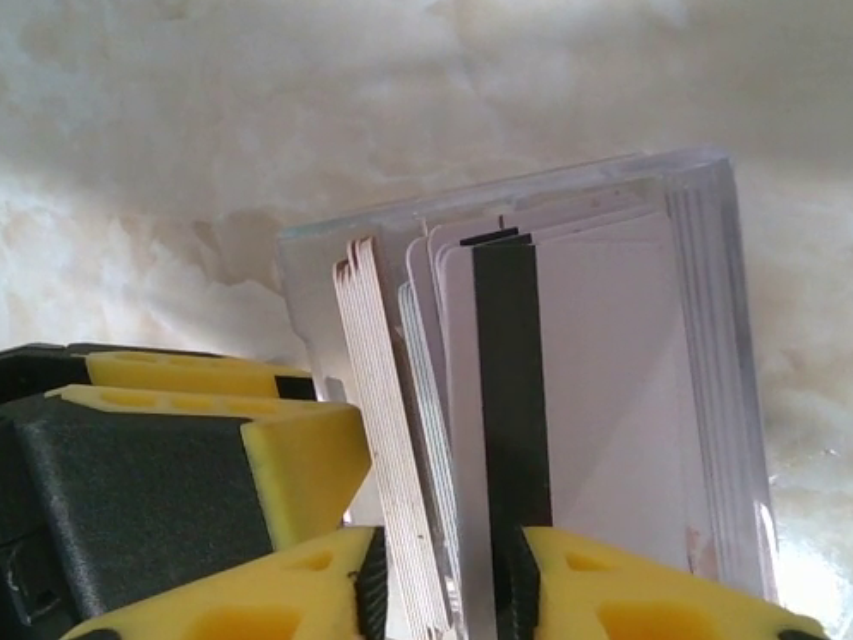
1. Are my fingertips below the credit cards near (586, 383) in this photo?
Yes.
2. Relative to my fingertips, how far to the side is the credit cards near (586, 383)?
0.021 metres to the right.
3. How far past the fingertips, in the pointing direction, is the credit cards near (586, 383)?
About 0.021 metres.
